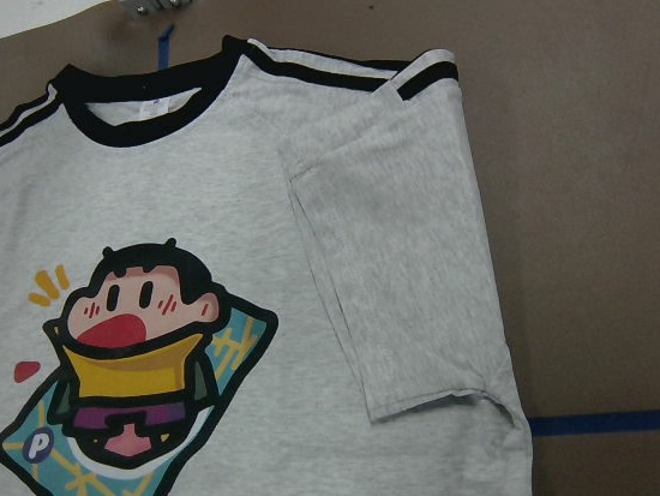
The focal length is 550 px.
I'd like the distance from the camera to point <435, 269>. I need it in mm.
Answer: Approximately 342 millimetres.
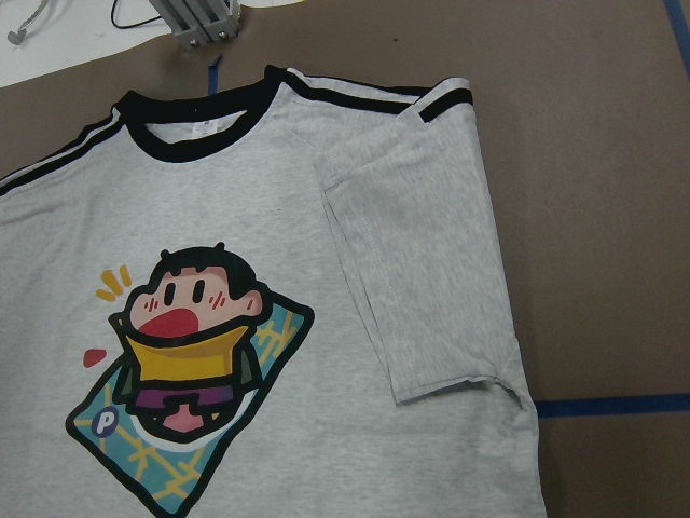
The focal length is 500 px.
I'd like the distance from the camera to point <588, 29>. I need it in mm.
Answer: Approximately 396 millimetres.
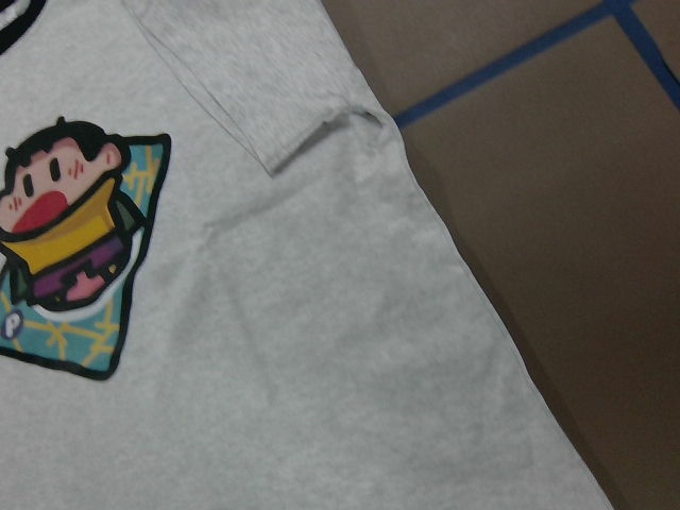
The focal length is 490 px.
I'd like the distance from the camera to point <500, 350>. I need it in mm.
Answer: Approximately 271 millimetres.
